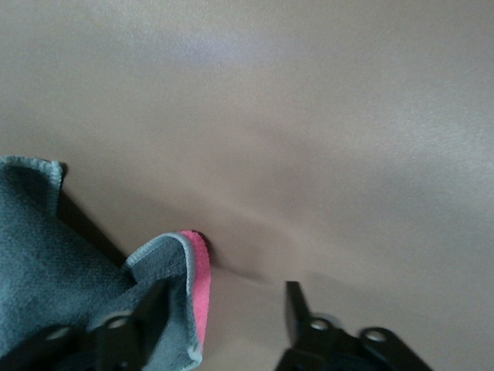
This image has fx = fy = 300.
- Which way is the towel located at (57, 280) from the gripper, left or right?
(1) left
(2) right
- 1
